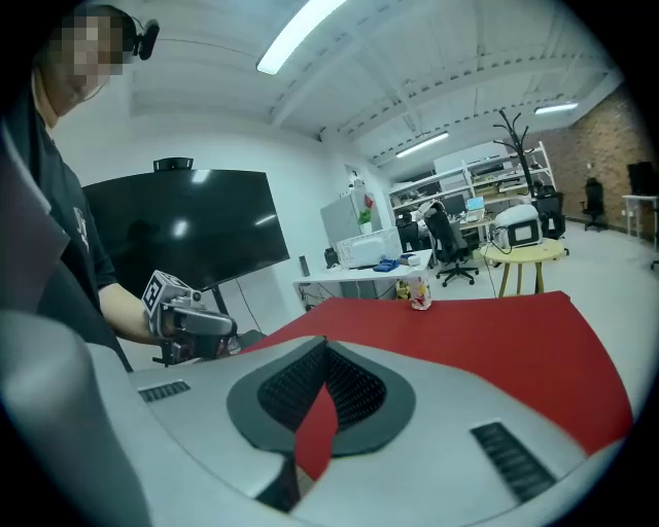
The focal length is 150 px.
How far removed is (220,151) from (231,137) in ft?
0.822

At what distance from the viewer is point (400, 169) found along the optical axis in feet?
12.211

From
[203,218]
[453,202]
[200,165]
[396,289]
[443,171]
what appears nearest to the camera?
[203,218]

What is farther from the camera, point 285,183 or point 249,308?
point 285,183

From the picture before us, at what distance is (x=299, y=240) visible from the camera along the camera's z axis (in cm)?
172.5

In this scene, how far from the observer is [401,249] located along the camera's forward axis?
1246mm

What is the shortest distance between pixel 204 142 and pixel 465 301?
2210mm

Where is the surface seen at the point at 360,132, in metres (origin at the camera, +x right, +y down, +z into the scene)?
(0.577, -2.324, 2.270)

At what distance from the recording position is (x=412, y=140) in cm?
286.3

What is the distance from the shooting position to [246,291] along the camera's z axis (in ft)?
4.125

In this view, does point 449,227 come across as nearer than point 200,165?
No

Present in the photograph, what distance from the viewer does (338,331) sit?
0.534 metres

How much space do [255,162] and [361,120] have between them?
2.012 meters

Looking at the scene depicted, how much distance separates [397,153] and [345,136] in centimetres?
123.5

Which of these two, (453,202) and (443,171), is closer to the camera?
(453,202)

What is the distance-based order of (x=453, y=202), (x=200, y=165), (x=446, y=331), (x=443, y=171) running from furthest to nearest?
(x=443, y=171) → (x=453, y=202) → (x=200, y=165) → (x=446, y=331)

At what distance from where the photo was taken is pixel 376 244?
1.086m

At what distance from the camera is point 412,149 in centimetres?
258.5

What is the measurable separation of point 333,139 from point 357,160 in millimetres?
616

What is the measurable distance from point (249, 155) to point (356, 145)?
2.180 m

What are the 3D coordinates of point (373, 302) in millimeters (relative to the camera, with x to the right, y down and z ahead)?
(204, 181, 684)

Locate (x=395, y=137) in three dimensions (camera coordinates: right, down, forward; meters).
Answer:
(1.478, -2.749, 2.717)

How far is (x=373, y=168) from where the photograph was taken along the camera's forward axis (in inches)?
138.73
